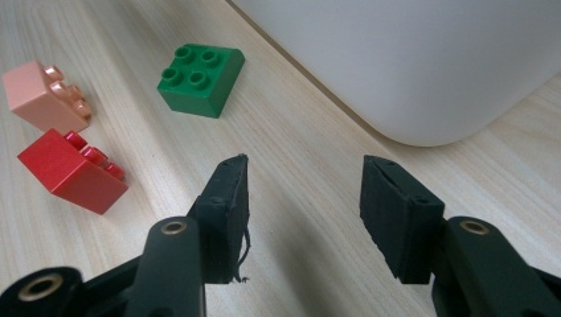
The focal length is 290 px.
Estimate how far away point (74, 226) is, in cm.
14.3
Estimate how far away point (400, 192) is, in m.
0.074
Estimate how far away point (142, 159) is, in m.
0.158
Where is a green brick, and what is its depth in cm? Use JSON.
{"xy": [195, 85], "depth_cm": 14.8}
